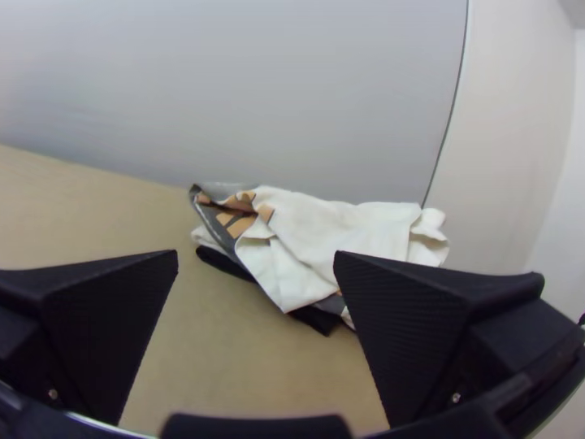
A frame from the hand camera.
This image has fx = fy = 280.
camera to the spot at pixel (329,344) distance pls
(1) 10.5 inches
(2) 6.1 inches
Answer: (1)
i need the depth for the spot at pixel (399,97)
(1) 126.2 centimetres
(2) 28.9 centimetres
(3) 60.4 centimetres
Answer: (3)
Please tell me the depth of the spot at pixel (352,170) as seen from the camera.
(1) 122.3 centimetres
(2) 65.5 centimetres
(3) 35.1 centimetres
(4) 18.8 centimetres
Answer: (2)
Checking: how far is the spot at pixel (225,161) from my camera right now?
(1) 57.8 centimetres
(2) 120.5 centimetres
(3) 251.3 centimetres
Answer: (1)
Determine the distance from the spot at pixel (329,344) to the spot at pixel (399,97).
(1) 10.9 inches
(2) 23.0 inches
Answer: (2)
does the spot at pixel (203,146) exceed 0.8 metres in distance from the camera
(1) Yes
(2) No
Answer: (2)
